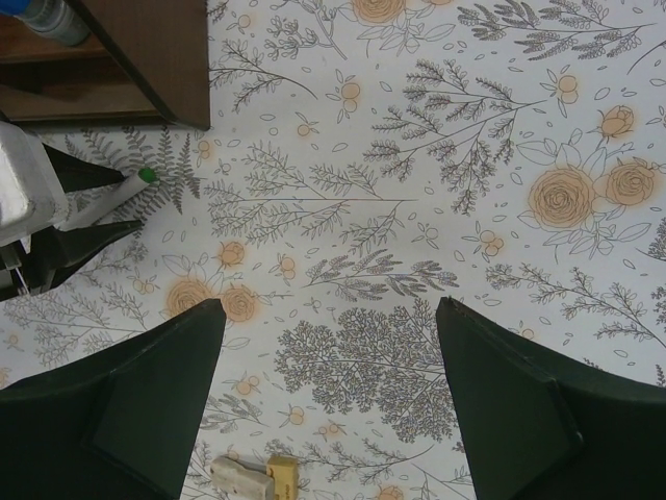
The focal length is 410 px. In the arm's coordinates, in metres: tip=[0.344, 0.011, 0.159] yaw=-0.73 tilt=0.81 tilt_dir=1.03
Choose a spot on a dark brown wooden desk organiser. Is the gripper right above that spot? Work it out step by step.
Dark brown wooden desk organiser: at (139, 70)
Going straight down, the gripper lands at: (372, 265)
Offset right in the picture: about -0.121 m
Offset up in the picture: about 0.116 m
Picture right, in the arm's axes = (cos(yaw), sin(yaw)) = (cos(-0.73), sin(-0.73)) = (0.745, -0.667)
Picture up, in the arm's axes = (-sin(yaw), cos(yaw)) = (0.667, 0.745)
Move = offset right * picture right + offset up * picture up = -0.121 * (0.745, -0.667) + 0.116 * (0.667, 0.745) = (-0.013, 0.167) m
New position = tip + move = (0.344, 0.011) + (-0.013, 0.167) = (0.331, 0.178) m
Length of the move = sqrt((-0.013)^2 + 0.167^2) = 0.168 m
Lined up (within 0.02 m)? 0.168 >= 0.02, so no
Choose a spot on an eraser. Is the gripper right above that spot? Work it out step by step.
Eraser: at (281, 468)
Going straight down, the gripper lands at: (372, 265)
Offset right in the picture: about -0.067 m
Offset up in the picture: about -0.156 m
Picture right, in the arm's axes = (cos(yaw), sin(yaw)) = (cos(-0.73), sin(-0.73)) = (0.745, -0.667)
Picture up, in the arm's axes = (-sin(yaw), cos(yaw)) = (0.667, 0.745)
Move = offset right * picture right + offset up * picture up = -0.067 * (0.745, -0.667) + (-0.156) * (0.667, 0.745) = (-0.154, -0.072) m
New position = tip + move = (0.344, 0.011) + (-0.154, -0.072) = (0.190, -0.061) m
Length of the move = sqrt((-0.154)^2 + (-0.072)^2) = 0.170 m
Lined up (within 0.02 m)? 0.170 >= 0.02, so no
